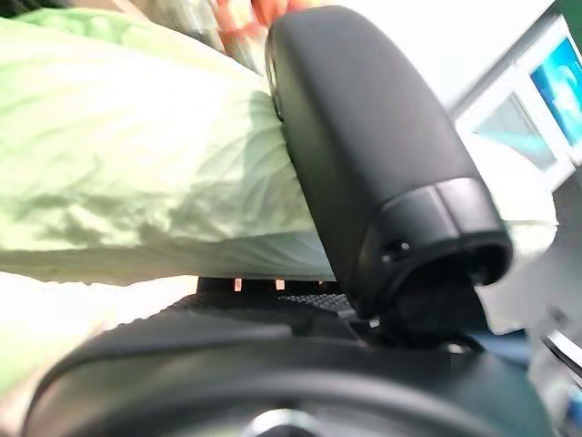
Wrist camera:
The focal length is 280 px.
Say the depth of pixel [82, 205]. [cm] ~7.9 cm
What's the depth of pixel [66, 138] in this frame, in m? ~0.081 m
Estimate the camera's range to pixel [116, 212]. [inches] ~3.2 in
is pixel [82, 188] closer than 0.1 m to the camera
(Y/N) Y
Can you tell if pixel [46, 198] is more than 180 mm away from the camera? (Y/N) N
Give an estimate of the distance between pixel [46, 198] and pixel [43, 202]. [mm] ~2 mm
